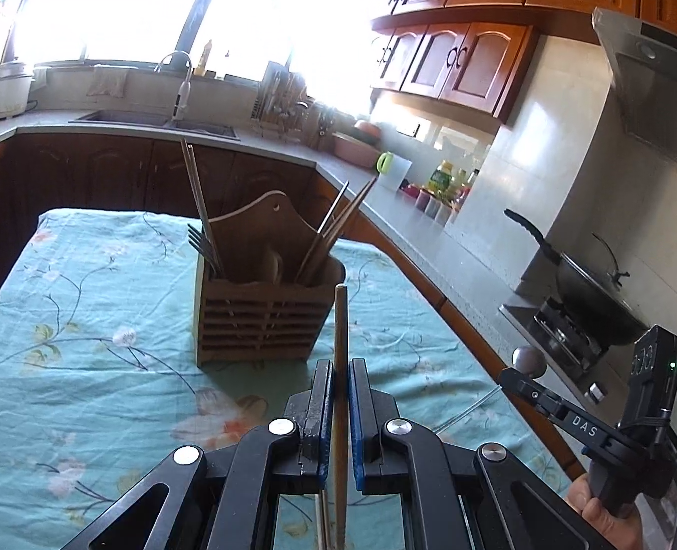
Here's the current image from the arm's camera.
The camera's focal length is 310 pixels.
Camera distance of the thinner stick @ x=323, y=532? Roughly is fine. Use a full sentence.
Seen from the camera, the thinner stick @ x=323, y=532 lies at a depth of 8 in.
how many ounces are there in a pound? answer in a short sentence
there are 16 ounces in a pound.
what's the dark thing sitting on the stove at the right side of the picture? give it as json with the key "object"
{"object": "wok"}
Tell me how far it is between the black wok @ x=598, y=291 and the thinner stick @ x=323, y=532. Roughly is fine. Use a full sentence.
The vector from the black wok @ x=598, y=291 to the thinner stick @ x=323, y=532 has a length of 25 in.
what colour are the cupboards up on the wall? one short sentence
the wall cupboards are reddish brown.
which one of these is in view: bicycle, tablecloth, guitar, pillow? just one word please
tablecloth
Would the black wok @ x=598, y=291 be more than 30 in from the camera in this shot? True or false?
false
